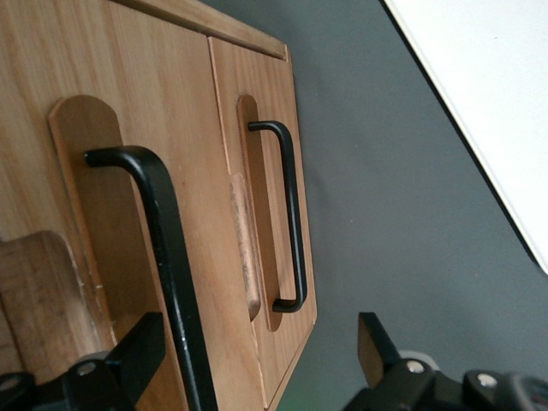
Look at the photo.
Not the pixel distance, the real one: how far is pixel (232, 191) from the identical handle at pixel (291, 215)? -> 2.3 in
Using depth, how far is pixel (347, 300) from pixel (340, 318)? -> 1.1 in
Can you tell how far the identical handle at pixel (291, 215) is from the camera? -> 11.0 in
What's the distance to pixel (218, 139) from the camera position? -> 9.0 in
Any idea how far pixel (527, 29) is from pixel (218, 139)? -> 11.1 in
Estimate how far from the lens pixel (340, 318) is. -> 17.2 in
Can you tell if pixel (324, 303) is closer to the camera than pixel (232, 191)? True or false? -> false
